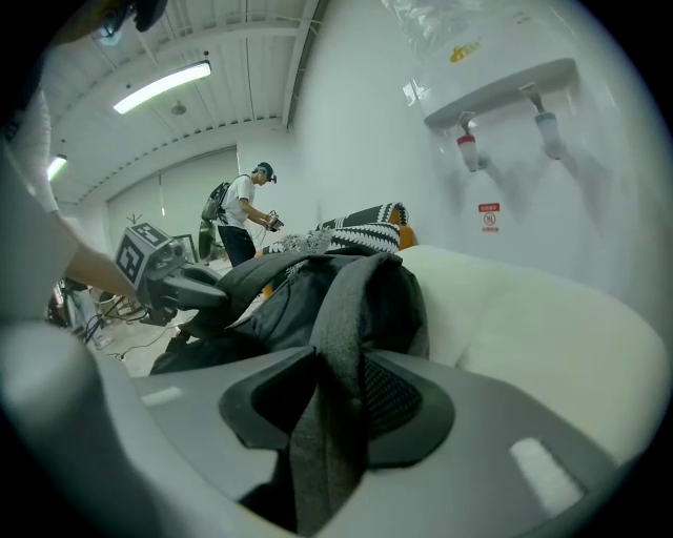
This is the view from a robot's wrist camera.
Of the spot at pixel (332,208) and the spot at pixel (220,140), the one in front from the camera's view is the spot at pixel (332,208).
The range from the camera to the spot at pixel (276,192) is 2.57 meters.
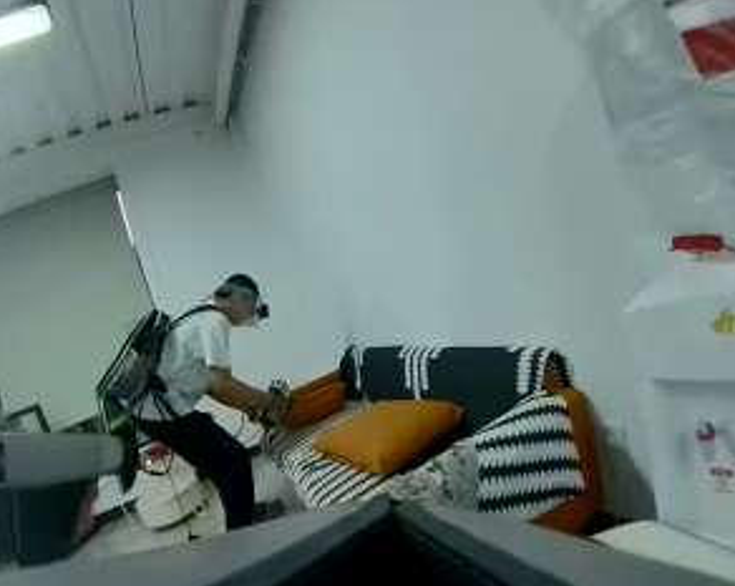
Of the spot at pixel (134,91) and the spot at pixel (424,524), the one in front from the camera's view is the spot at pixel (424,524).
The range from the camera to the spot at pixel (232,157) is 3.05 meters.
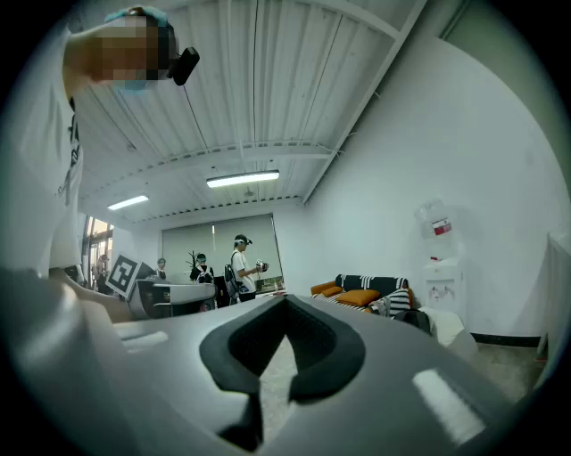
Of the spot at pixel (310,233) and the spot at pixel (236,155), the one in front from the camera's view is the spot at pixel (236,155).
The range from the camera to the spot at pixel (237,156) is 1.81 meters.
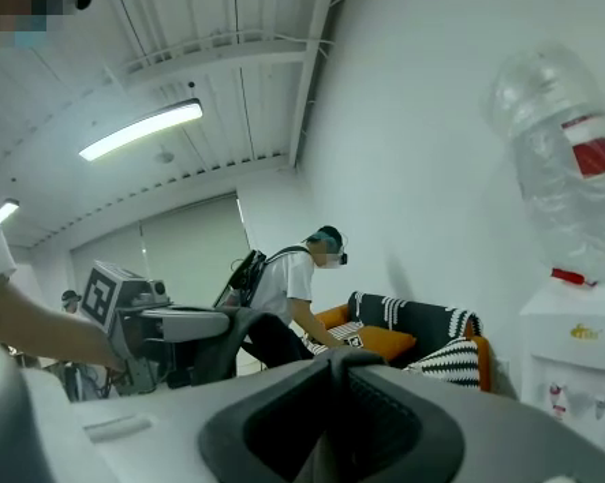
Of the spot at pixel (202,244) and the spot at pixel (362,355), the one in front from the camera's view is the spot at pixel (362,355).
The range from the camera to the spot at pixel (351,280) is 2.16 meters.
